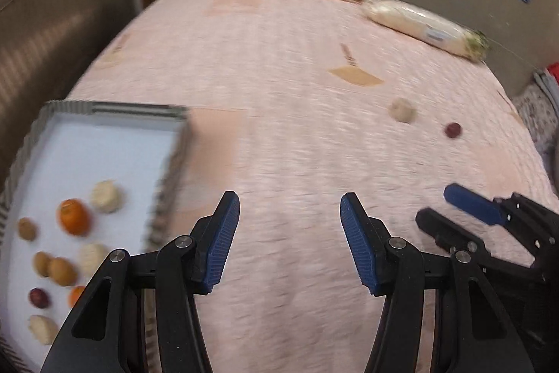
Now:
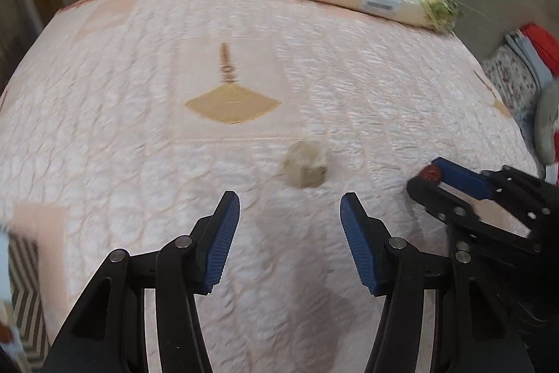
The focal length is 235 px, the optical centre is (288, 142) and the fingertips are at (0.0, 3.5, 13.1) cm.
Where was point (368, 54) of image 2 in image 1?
[427, 67]
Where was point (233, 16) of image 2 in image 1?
[342, 29]
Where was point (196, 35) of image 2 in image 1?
[321, 34]
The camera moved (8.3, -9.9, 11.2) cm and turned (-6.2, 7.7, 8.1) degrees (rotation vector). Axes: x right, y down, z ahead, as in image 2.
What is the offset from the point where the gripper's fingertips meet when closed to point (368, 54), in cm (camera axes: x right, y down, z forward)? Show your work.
Same point in image 1: (427, 67)
Lens distortion: too large to triangulate
Depth ≈ 24.9 cm
Right of the camera ≈ 9.3 cm
Down from the camera ≈ -10.3 cm
From the fingertips = (right, down, depth) - fingertips = (9.3, -10.3, 24.9) - (0.0, 3.5, 13.1) = (9.3, -13.8, 11.8) cm
Between the fingers? no
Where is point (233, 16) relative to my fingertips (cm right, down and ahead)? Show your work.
Same point in image 1: (342, 29)
Lens distortion: too large to triangulate
Depth ≈ 25.5 cm
Right of the camera ≈ -6.9 cm
Down from the camera ≈ -15.6 cm
From the fingertips = (right, down, depth) - fingertips = (-6.9, -15.6, 25.5) - (0.0, 3.5, 13.1) = (-6.9, -19.1, 12.4) cm
Between the fingers? no
